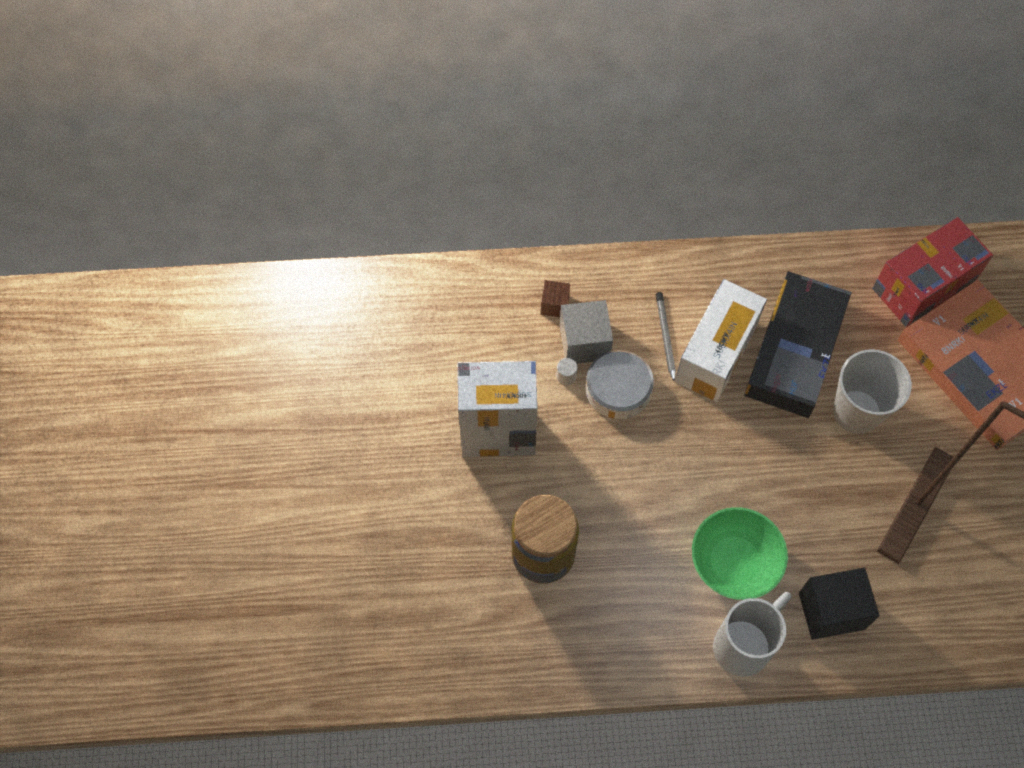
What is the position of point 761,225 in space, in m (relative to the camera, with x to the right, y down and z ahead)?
(0.429, -0.272, 2.293)

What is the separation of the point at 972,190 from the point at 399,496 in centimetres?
117.0

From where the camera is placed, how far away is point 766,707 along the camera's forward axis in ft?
7.349

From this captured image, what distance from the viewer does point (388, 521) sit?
1.648 metres

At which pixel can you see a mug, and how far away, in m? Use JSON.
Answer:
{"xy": [750, 635], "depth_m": 1.587}

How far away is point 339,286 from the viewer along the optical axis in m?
1.782

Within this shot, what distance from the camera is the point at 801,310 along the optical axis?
1725 mm

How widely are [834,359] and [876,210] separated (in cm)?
62.7

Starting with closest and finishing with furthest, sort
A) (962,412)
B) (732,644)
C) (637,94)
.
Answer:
(732,644), (962,412), (637,94)

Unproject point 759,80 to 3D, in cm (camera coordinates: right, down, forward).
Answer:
(35.5, -43.6, 191.5)

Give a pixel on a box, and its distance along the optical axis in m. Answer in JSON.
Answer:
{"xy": [720, 340], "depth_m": 1.667}

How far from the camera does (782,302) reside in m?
1.729

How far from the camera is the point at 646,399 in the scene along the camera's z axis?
168.1cm

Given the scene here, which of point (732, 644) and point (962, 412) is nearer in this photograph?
point (732, 644)

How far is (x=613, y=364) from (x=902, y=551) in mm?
421

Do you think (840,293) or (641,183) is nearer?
(840,293)

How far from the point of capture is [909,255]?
1.716 m

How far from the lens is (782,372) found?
5.541ft

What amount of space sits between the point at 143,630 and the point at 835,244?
102.5 cm
